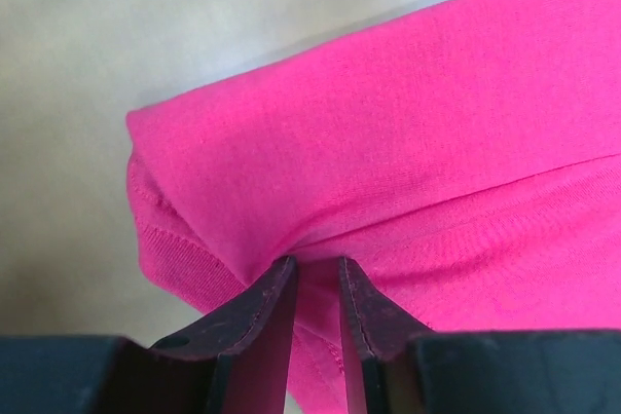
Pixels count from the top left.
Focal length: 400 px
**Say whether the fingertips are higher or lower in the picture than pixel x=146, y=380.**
Higher.

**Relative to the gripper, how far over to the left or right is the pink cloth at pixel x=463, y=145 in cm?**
5.0cm right.

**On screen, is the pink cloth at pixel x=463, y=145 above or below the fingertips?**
Above.

